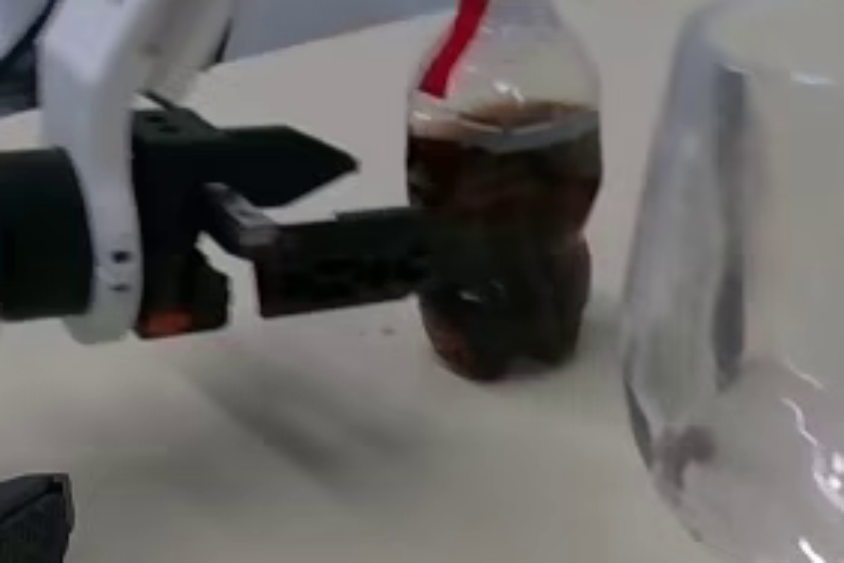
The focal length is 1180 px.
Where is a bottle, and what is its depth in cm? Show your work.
Location: (501, 115)
Edges: (408, 149), (600, 149)
Size in pixels = 600 - 408 = 192 px
Real size ≈ 6.3 cm
Distance from the camera = focal length · real size / size in pixels = 1180 · 6.3 / 192 = 38.7 cm
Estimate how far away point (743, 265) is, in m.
0.17
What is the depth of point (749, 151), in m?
0.16
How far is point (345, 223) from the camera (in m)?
0.35
